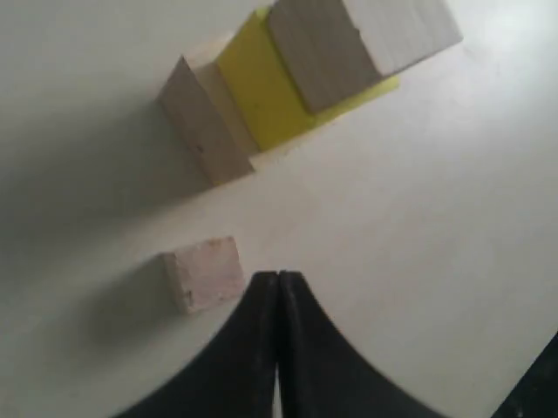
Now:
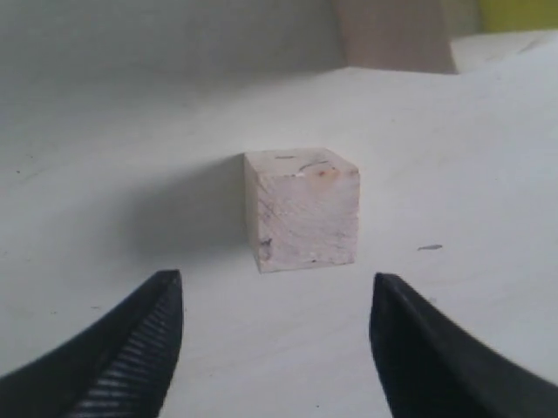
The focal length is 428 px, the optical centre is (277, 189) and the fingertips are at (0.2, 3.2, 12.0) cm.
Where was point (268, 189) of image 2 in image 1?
[182, 260]
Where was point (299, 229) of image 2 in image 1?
[207, 280]
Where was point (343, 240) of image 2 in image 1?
[236, 281]
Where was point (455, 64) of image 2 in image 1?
[253, 167]
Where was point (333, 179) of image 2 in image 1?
[219, 245]
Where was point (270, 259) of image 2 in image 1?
[193, 303]
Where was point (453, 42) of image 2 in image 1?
[250, 157]
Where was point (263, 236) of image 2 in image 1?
[186, 290]
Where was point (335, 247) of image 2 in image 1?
[232, 287]
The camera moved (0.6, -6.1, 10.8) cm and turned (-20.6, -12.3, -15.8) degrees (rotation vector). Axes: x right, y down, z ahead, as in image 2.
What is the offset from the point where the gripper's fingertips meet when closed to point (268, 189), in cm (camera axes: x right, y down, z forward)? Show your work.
Same point in image 1: (182, 260)
Lens distortion: small
Without the rotation = (182, 260) rotated by (20.6, 12.3, 15.8) degrees = (280, 90)
Parallax in y = 90 - 189 = -99 px
Pixels from centre = 90 - 189 = -99 px
Depth = (focal length · move down - pixels from centre · move ahead) / parallax = (428 · (-6.1) - (-99) · 10.8) / (-99) = (-2610.8 - (-1069.2)) / (-99) = -1541.6 / (-99) = 15.6 cm
Right of the camera = (x - centre x) · depth / focal length = (268 - 277) · 15.6 / 428 = -0.3 cm
Down from the camera = (y - centre y) · depth / focal length = (189 - 189) · 15.6 / 428 = 0.0 cm
From the fingertips = (right, down, depth) - fingertips = (-0.3, 0.0, 15.6) - (0.2, 3.2, 12.0) = (-0.5, -3.2, 3.6) cm
Between the fingers? no
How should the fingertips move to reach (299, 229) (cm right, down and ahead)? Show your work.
Same point in image 1: (207, 280)
Lens distortion: small
Without the rotation = (207, 280) rotated by (20.6, 12.3, 15.8) degrees = (299, 116)
Parallax in y = 116 - 229 = -113 px
Pixels from centre = 116 - 189 = -73 px
Depth = (focal length · move down - pixels from centre · move ahead) / parallax = (428 · (-6.1) - (-73) · 10.8) / (-113) = (-2610.8 - (-788.4)) / (-113) = -1822.4 / (-113) = 16.1 cm
Right of the camera = (x - centre x) · depth / focal length = (299 - 277) · 16.1 / 428 = 0.8 cm
Down from the camera = (y - centre y) · depth / focal length = (229 - 189) · 16.1 / 428 = 1.5 cm
From the fingertips = (right, down, depth) - fingertips = (0.8, 1.5, 16.1) - (0.2, 3.2, 12.0) = (0.6, -1.7, 4.1) cm
Between the fingers? no
